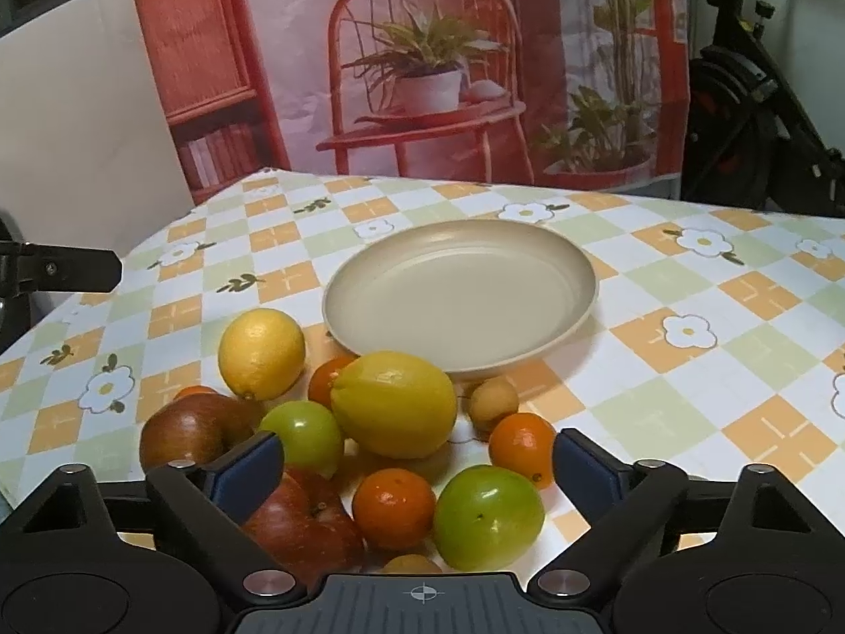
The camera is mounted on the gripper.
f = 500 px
### If you number the objects in this photo along a horizontal line so that the green fruit at column 491, row 514 gets a smaller number than the red apple at column 304, row 526, do you start counting from the left or right?
right

### If a wiper moved leftward across the whole photo, which would it pass later, the green fruit at column 491, row 514 or the red apple at column 304, row 526?
the red apple

